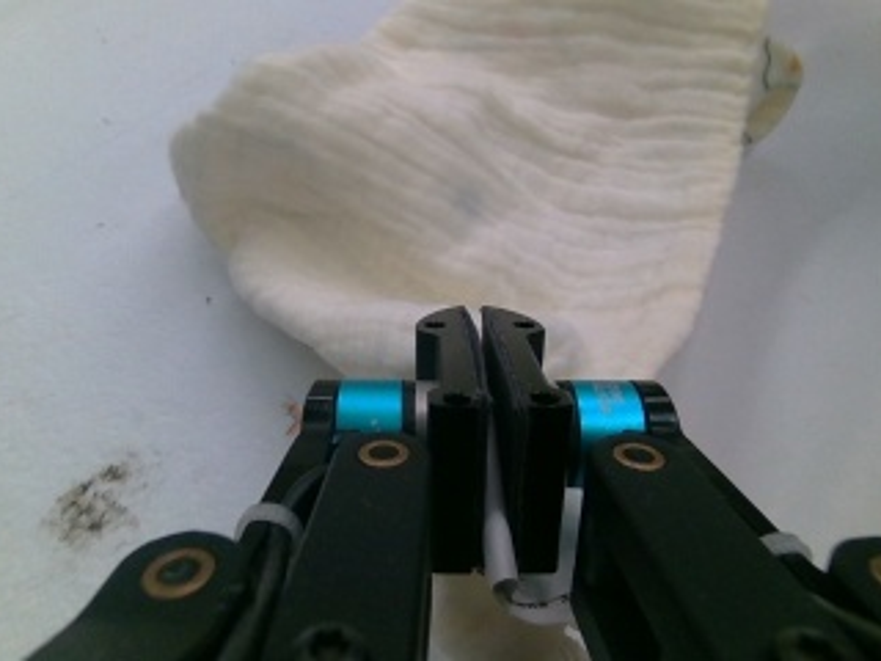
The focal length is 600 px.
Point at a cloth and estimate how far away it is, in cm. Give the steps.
Location: (480, 177)
Opposite edges: (180, 188), (730, 188)
Apparent span = 730 - 180 = 550 px
Physical span ≈ 15.9 cm
Distance = focal length * physical span / apparent span = 600 * 15.9 / 550 = 17.3 cm
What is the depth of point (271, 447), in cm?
16.5
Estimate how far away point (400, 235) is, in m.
0.16
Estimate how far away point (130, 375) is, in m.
0.18
